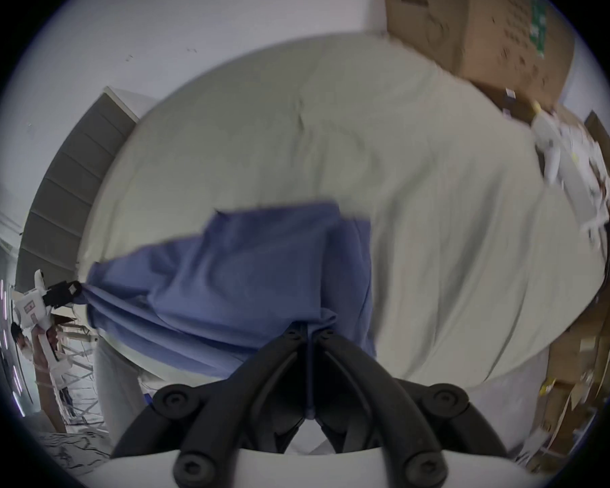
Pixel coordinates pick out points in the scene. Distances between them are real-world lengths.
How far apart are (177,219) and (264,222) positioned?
167 mm

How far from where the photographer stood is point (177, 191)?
0.291 metres

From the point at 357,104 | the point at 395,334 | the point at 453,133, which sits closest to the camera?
the point at 395,334

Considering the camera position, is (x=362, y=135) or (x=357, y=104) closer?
(x=362, y=135)

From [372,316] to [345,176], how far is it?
16.0cm

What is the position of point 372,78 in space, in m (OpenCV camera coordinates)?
(0.139, -0.343, 0.283)

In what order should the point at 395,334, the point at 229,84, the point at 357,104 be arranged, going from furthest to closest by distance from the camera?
the point at 229,84 > the point at 357,104 > the point at 395,334

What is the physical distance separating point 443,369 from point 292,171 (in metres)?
0.292

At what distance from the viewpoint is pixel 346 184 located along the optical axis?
0.215 meters

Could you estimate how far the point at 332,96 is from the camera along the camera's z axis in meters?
0.280

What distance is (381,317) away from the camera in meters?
0.166

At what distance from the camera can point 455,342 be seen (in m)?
0.137

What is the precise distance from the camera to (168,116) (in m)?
0.480

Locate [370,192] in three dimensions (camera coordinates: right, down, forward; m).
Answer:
(0.075, -0.058, 0.205)

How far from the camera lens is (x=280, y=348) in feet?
0.251

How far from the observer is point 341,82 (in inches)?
11.57

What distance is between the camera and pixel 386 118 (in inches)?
9.38

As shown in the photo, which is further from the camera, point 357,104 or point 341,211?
point 357,104

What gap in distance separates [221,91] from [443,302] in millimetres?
691

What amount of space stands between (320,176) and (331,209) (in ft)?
0.163

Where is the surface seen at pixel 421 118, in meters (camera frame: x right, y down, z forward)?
(0.187, -0.203, 0.226)

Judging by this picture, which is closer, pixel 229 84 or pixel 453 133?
pixel 453 133

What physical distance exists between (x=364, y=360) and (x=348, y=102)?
35.5cm
